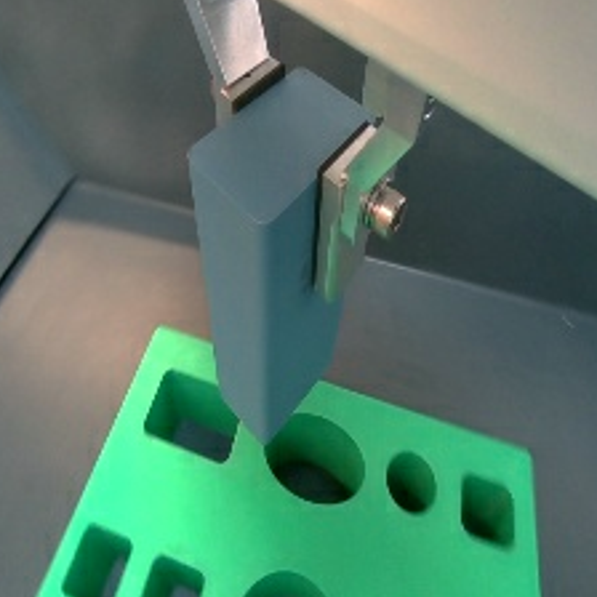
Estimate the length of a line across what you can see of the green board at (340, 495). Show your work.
Actual size ~ 23.9 cm
Edges: (83, 495), (531, 495)
Apparent size = 531 - 83 = 448 px
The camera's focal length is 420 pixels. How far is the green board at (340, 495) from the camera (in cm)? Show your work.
Depth = focal length * actual size / apparent size = 420 * 23.9 / 448 = 22.4 cm
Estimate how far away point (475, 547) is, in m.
0.208
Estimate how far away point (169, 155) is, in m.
0.377
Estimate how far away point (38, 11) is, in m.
0.340
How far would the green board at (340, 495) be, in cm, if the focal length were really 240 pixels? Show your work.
Depth = focal length * actual size / apparent size = 240 * 23.9 / 448 = 12.8 cm
